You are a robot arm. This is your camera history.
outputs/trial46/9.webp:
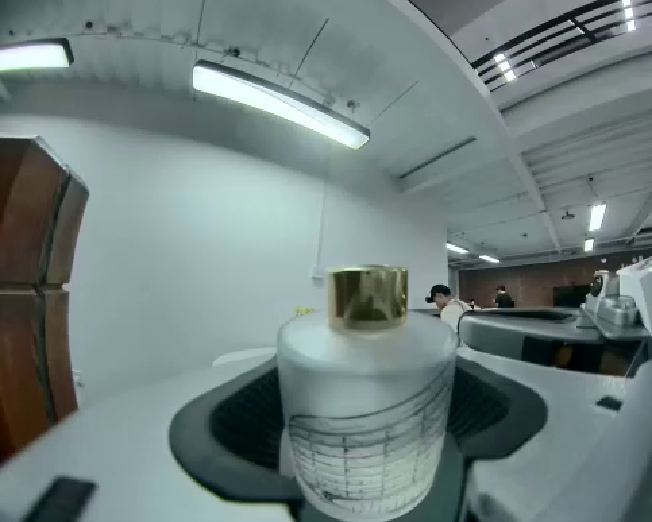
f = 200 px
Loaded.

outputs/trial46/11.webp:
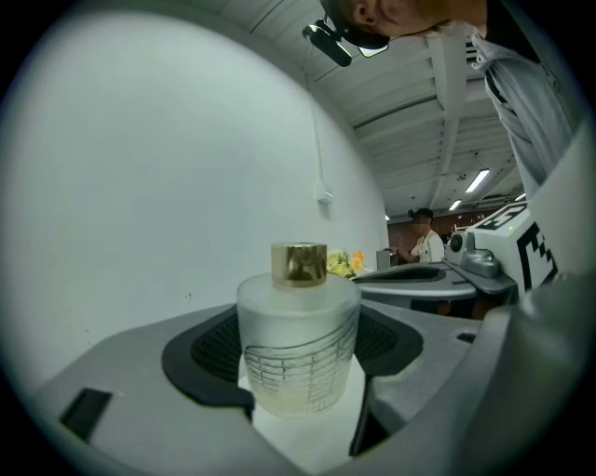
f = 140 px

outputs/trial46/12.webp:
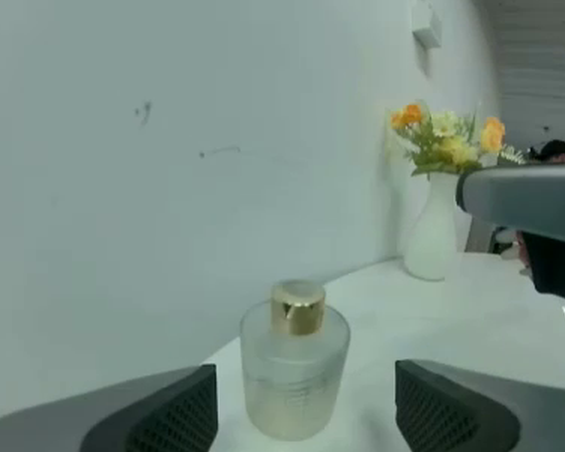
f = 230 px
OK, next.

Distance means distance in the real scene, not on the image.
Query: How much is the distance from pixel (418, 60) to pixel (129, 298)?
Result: 0.70 metres.
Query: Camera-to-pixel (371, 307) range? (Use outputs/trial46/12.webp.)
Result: 0.30 metres.
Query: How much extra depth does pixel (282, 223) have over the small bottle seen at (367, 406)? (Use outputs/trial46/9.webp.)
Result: 1.52 metres.
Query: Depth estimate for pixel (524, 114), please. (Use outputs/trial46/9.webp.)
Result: 0.87 metres.
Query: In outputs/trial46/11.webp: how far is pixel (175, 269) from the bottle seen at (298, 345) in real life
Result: 0.31 metres.
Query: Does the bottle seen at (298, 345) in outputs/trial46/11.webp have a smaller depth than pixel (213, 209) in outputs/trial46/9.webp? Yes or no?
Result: Yes.
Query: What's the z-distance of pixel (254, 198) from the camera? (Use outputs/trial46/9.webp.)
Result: 1.50 metres.
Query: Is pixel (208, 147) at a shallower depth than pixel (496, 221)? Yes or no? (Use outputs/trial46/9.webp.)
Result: Yes.
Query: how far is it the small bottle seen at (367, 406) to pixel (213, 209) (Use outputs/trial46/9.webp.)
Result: 1.58 metres.
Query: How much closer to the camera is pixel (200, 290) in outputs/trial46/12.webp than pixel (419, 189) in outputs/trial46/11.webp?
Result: 2.59 metres.
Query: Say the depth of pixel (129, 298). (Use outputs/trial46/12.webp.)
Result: 0.20 metres.
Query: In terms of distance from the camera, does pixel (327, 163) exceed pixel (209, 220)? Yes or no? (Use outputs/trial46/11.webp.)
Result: Yes.
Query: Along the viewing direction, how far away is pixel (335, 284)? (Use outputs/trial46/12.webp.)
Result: 0.36 metres.
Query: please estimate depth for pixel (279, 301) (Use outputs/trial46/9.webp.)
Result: 1.51 metres.
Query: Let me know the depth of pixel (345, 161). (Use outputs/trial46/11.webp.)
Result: 0.98 metres.
